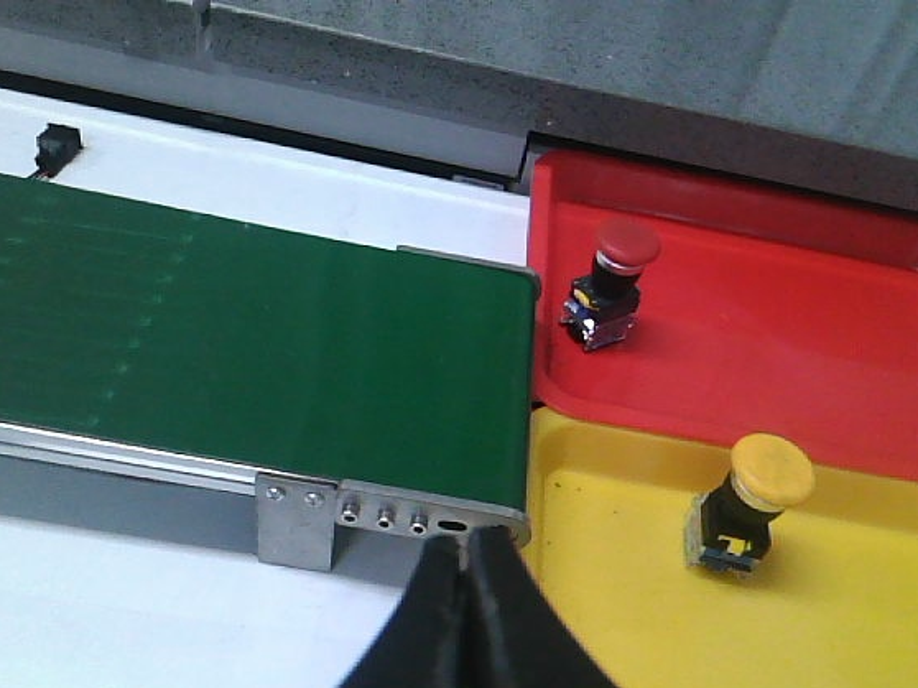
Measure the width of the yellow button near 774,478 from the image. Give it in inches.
1.4 inches wide.

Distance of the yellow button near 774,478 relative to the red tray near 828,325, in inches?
About 9.4 inches.

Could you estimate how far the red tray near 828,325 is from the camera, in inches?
Somewhere near 21.7 inches.

